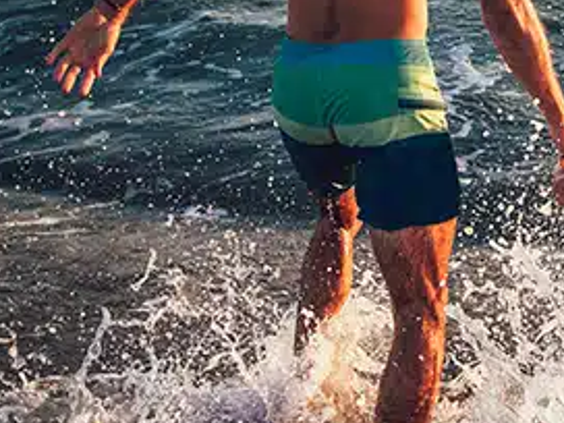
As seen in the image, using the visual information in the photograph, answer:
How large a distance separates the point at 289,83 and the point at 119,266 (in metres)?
2.54

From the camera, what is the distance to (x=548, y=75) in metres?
3.22

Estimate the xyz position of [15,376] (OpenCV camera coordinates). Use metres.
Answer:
(-1.03, 0.63, 4.79)

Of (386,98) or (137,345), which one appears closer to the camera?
(386,98)

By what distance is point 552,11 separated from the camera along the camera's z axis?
9751 mm

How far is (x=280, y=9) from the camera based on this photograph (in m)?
10.5

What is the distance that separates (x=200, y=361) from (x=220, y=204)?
189 centimetres

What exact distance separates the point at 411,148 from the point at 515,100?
4501mm

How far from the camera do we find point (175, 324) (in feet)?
16.8

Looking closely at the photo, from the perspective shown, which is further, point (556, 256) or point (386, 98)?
point (556, 256)

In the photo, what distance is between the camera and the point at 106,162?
7186 millimetres

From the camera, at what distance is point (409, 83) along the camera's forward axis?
334 centimetres

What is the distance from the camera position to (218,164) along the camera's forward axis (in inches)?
277

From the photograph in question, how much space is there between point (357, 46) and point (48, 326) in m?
2.44

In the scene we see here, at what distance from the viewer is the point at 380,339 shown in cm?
480

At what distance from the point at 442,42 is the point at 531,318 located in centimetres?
460

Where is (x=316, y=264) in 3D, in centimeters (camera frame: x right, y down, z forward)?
(13, 18, 406)

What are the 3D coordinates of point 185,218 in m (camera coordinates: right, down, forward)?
(-0.50, 0.03, 6.38)

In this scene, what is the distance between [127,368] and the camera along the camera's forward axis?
15.7ft

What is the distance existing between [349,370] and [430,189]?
3.98 ft
